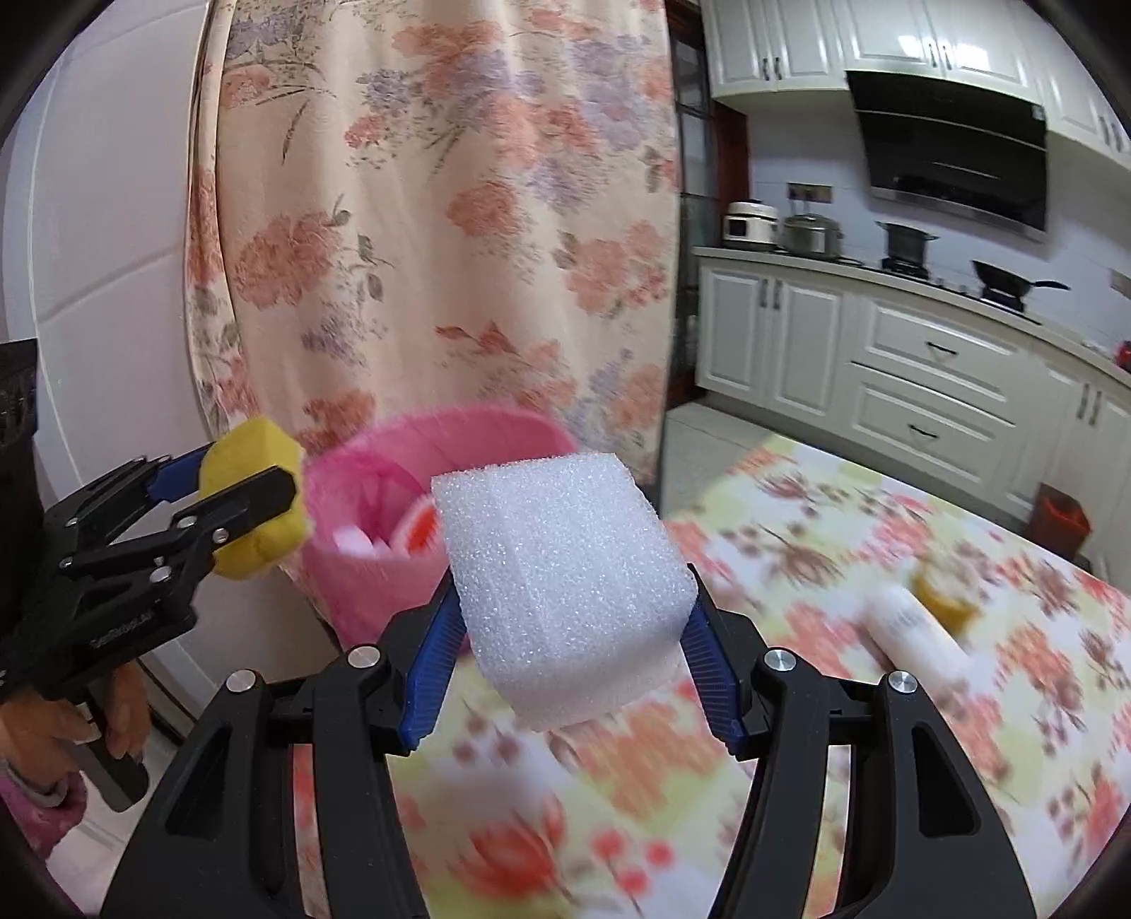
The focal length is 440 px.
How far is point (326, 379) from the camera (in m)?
0.382
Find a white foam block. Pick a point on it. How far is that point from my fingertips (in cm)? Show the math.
Where the fingertips would meet: at (571, 587), depth ≈ 12.9 cm
White foam block: at (575, 588), depth ≈ 9.2 cm
Ahead = object depth − fingertip depth = 9.2 − 12.9 = -3.7 cm
Right of the fingertips ≈ 0.0 cm
Down from the fingertips ≈ -1.0 cm
Total distance = √(ahead² + right² + down²) = √((-3.7)² + 0.0² + (-1.0)²) = 3.8 cm
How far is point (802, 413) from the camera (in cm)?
165.4
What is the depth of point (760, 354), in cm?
172.3
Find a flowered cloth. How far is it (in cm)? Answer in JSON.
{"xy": [618, 815], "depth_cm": 16.5}
